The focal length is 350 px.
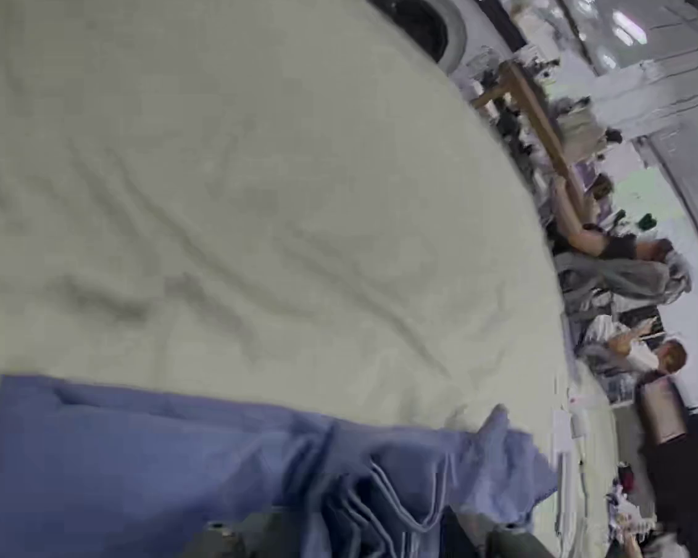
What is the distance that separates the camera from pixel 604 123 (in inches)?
189.49

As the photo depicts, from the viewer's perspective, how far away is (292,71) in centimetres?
30.4

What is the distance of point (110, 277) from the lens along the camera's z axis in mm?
138

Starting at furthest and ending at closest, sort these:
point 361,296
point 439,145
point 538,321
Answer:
point 538,321 > point 439,145 > point 361,296

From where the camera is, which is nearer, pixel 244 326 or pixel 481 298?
pixel 244 326

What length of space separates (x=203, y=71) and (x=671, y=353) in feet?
7.978

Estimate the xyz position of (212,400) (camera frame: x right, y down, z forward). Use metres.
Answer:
(-0.066, 0.055, 0.152)

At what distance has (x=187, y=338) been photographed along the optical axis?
15.5 centimetres

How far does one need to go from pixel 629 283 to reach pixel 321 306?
1.497 meters

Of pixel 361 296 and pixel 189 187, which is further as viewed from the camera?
pixel 361 296

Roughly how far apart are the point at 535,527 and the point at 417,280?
41.5 cm

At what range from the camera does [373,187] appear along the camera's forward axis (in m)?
0.326

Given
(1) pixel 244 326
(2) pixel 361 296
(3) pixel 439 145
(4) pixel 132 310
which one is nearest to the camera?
(4) pixel 132 310

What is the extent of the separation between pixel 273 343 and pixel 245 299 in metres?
0.029

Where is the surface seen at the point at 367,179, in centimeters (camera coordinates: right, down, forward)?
(1.7, -9.4, 32.4)

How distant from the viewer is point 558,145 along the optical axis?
52.38 inches

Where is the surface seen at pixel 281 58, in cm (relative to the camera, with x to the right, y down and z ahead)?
(-6.5, -21.6, 30.0)

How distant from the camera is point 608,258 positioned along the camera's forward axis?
4.020ft

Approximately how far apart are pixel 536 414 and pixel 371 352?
1.308 ft

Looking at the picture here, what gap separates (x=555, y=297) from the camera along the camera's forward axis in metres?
0.890

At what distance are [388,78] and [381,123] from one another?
162 mm

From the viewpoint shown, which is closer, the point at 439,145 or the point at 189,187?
the point at 189,187

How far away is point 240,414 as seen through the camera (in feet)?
0.521
